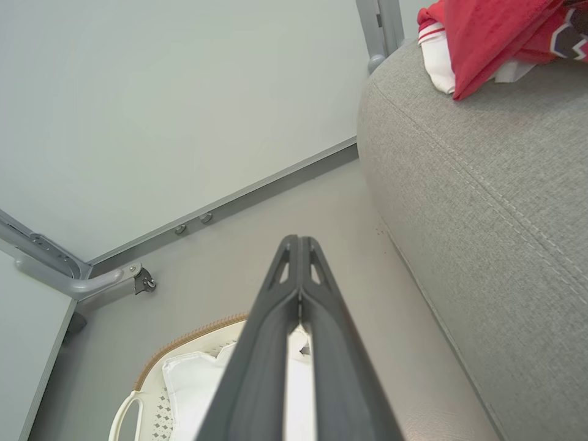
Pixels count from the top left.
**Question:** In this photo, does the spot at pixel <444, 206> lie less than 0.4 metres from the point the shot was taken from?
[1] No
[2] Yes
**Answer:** [2]

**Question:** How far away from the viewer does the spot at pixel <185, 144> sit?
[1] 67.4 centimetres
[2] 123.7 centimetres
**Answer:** [1]

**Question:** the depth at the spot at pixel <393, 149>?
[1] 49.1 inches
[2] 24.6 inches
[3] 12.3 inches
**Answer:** [3]

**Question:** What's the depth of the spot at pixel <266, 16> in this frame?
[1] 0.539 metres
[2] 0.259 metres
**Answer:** [1]

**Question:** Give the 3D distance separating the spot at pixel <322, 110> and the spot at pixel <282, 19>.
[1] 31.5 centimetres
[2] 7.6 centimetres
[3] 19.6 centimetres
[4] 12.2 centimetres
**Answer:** [3]

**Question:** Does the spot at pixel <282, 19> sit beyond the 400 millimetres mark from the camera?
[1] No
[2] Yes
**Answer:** [2]

